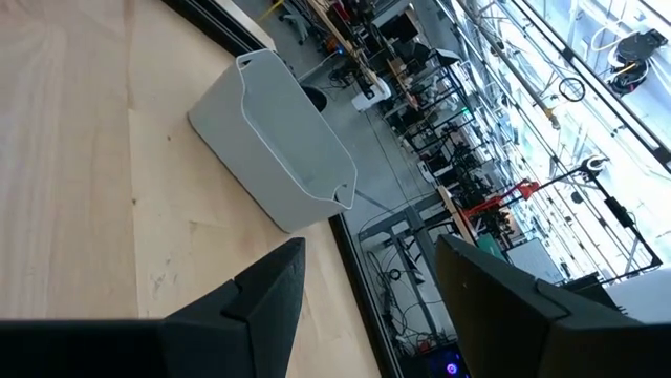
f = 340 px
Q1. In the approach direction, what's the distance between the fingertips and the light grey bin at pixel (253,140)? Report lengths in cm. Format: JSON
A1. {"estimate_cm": 23.7}

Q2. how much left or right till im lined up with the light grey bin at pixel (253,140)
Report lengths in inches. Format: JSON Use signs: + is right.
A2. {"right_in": -3.8}

